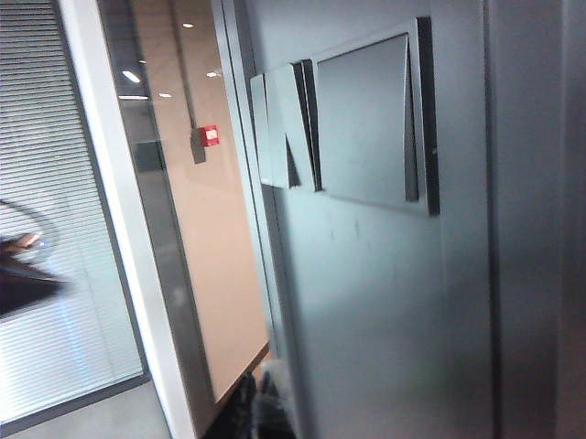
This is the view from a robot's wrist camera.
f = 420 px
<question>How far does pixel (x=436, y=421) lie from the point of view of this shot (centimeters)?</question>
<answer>24.3</answer>
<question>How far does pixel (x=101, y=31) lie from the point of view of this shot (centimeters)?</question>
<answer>146.5</answer>
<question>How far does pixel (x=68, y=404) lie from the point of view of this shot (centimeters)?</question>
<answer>179.4</answer>
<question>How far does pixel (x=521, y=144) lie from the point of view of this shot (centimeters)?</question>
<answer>15.0</answer>
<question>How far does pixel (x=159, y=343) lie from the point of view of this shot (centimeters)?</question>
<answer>150.1</answer>
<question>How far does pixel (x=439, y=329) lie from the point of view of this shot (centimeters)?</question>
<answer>21.6</answer>
